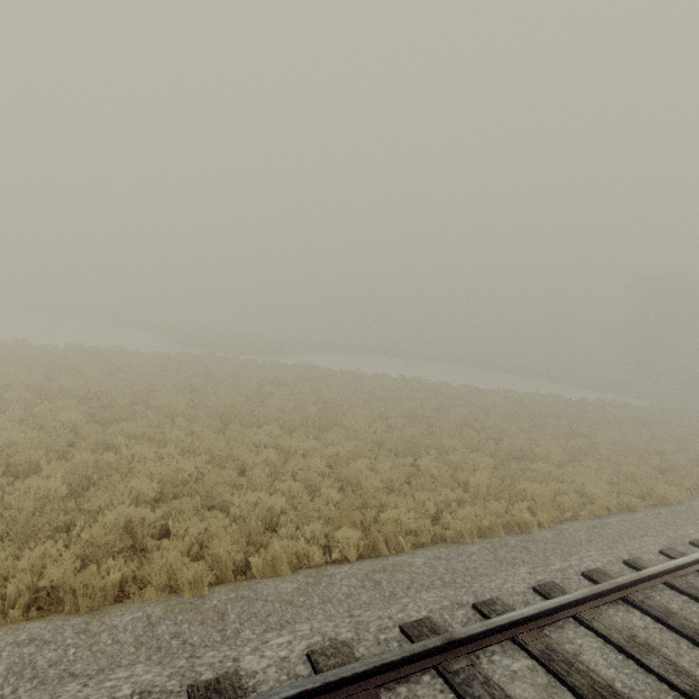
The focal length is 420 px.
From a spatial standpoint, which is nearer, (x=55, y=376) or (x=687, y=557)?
(x=687, y=557)

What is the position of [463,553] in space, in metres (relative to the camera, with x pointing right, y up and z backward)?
(1.74, -3.18, -6.39)

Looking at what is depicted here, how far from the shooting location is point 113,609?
4274mm

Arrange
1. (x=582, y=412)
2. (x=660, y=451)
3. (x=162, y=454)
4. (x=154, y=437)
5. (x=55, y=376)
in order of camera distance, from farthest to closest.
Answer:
1. (x=582, y=412)
2. (x=660, y=451)
3. (x=55, y=376)
4. (x=154, y=437)
5. (x=162, y=454)

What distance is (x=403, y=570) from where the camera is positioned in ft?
18.6

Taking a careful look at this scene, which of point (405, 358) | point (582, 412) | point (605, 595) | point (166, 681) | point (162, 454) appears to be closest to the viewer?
point (166, 681)

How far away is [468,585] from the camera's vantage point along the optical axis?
539 centimetres

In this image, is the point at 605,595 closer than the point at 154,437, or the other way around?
the point at 605,595

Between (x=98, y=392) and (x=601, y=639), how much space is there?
1481 cm

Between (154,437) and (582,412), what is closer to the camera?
(154,437)

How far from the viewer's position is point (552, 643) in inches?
172

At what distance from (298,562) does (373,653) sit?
2486 mm

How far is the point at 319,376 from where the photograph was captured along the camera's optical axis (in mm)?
24843

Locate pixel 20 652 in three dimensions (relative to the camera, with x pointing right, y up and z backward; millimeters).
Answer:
(-2943, -2718, -3418)

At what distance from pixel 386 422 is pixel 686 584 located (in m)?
9.56

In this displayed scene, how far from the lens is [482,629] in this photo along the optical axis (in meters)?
4.17

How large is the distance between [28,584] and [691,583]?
8.87 metres

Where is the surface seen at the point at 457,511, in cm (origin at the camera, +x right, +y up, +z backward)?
(227, -346, -877)

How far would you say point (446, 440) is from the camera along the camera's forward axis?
43.1 feet

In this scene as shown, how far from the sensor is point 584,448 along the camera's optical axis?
14796 millimetres

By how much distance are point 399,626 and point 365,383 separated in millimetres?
19991

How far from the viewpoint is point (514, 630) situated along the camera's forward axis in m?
4.44
